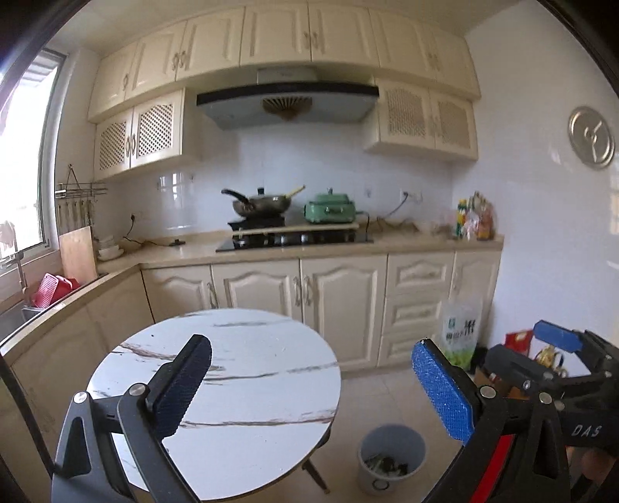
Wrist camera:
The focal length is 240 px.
**Question:** Give a pixel on the marble table, and its distance along the optical axis in m.
**Answer:** (248,372), 0.38 meters

**Question:** depth from camera for pixel (373,375)
**Answer:** 1.24 meters.

**Question:** camera to pixel (178,94) distance pls
**Answer:** 1.05 meters.

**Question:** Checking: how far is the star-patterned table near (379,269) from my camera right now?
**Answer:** Not in this picture.

